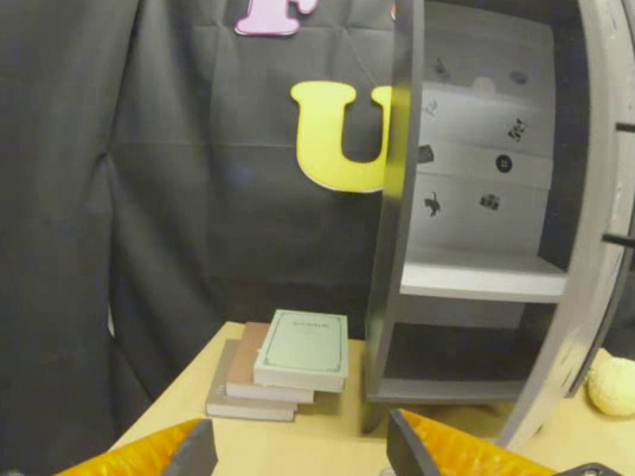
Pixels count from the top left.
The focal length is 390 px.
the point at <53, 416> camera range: 0.736m.
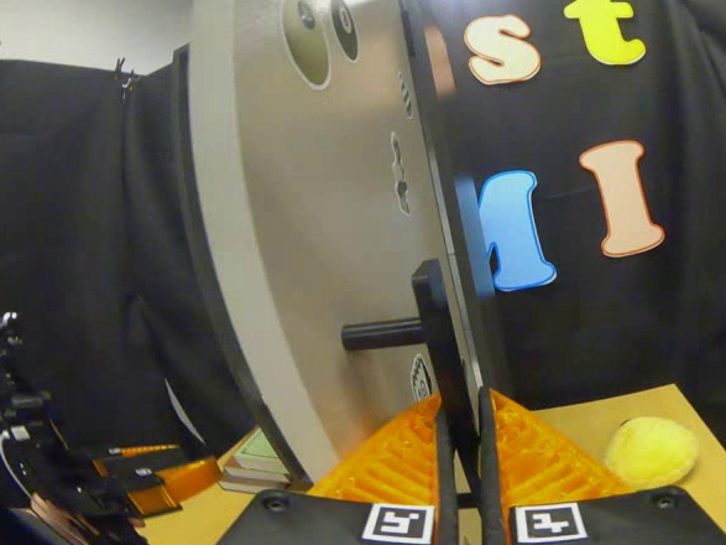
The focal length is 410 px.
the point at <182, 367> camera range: 0.900m.
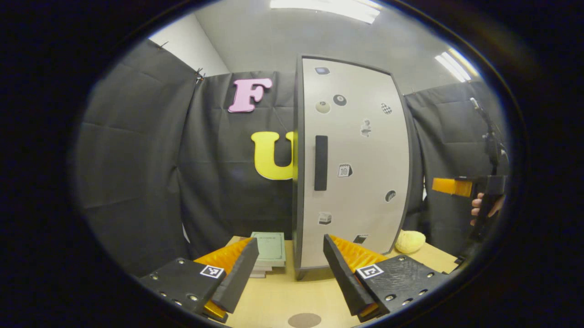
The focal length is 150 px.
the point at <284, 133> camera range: 0.868m.
